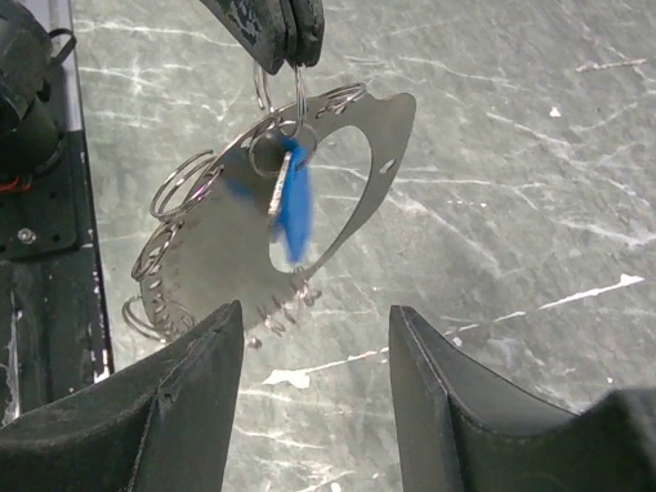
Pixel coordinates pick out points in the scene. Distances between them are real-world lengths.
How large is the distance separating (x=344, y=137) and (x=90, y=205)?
226 mm

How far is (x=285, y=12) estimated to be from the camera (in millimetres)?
115

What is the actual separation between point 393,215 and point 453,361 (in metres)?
0.383

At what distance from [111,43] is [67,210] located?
0.191 metres

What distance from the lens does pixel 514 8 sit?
0.598 meters

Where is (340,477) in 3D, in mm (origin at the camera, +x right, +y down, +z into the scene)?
(9, 161, 387)

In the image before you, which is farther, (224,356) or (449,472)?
(224,356)

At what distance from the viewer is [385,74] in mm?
546

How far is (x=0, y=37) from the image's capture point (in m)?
0.360

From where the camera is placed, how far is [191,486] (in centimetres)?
9.6

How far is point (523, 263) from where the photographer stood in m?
0.466

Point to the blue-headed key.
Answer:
(295, 205)

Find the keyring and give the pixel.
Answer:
[367, 153]

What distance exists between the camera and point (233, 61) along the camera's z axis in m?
0.541

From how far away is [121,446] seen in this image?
67 mm

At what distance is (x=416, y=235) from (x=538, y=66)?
0.241 metres

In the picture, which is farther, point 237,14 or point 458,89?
point 458,89

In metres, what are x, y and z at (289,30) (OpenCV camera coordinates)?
(-0.008, -0.045, 0.116)

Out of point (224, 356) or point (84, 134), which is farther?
point (84, 134)
